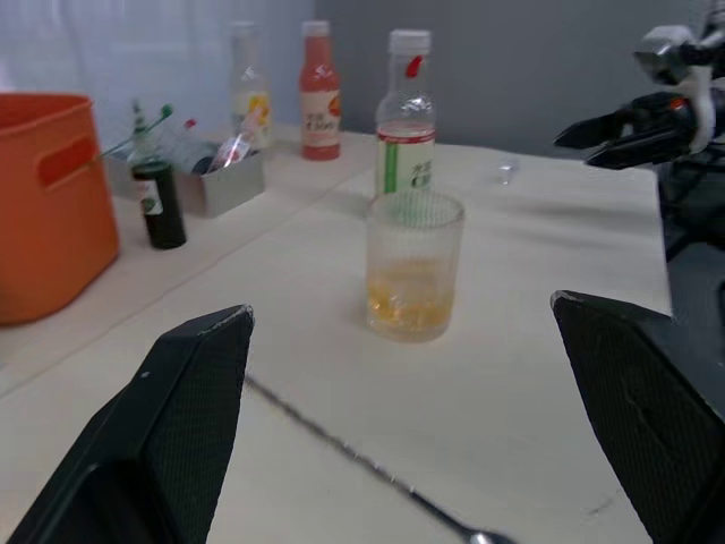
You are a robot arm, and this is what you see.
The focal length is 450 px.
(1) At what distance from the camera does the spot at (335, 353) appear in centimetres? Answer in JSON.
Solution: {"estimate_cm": 32}
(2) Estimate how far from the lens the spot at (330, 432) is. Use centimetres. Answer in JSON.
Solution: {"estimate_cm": 26}
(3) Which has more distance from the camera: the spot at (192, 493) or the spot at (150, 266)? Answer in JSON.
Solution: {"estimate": "spot at (150, 266)"}
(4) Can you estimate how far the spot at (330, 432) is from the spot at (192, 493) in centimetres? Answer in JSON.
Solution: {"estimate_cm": 20}
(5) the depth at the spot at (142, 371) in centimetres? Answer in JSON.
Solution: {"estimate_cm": 7}
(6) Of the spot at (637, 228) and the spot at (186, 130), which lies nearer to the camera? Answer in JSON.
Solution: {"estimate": "spot at (637, 228)"}
